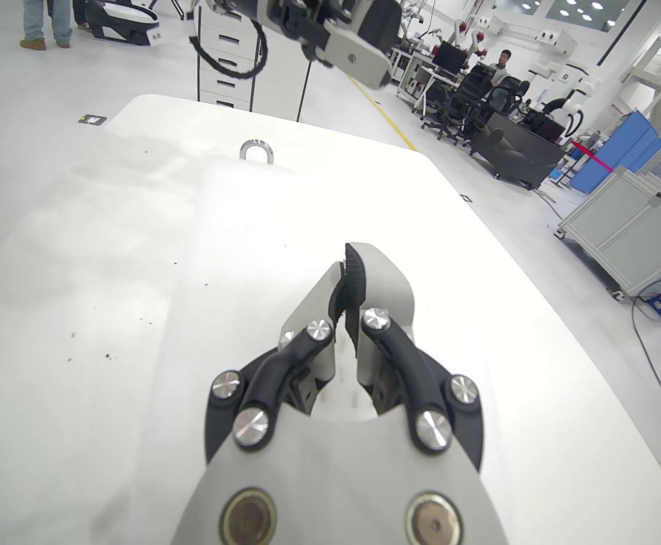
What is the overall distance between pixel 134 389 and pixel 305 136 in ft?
1.56

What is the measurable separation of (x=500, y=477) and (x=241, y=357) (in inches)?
7.88

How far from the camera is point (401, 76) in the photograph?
4934 mm

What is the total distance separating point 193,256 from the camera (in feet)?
0.71

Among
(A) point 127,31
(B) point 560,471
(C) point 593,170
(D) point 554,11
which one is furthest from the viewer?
(C) point 593,170

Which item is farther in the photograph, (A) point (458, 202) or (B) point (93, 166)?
(A) point (458, 202)

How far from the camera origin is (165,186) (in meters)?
0.27

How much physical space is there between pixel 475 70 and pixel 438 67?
0.71 m

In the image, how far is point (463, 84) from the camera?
12.756ft

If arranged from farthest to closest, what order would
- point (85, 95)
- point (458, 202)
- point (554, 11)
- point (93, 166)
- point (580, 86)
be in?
point (554, 11), point (580, 86), point (85, 95), point (458, 202), point (93, 166)

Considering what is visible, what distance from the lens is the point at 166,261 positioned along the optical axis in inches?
8.00

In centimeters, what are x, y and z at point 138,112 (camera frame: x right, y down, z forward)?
(-32.0, -23.3, 36.2)

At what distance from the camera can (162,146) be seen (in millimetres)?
318

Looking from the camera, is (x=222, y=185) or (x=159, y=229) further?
(x=222, y=185)

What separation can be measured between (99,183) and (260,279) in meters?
0.21

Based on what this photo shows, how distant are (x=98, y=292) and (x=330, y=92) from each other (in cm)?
416.0

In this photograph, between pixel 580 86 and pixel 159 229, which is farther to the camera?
pixel 580 86

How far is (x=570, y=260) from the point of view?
2315 millimetres

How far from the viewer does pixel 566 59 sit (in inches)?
176.47

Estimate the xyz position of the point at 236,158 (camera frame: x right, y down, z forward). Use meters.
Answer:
(-0.148, -0.147, 0.352)

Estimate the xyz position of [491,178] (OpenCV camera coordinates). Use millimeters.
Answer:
(2137, -1122, 3420)

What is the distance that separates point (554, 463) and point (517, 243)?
247.8 cm

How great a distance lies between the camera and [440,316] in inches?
10.10
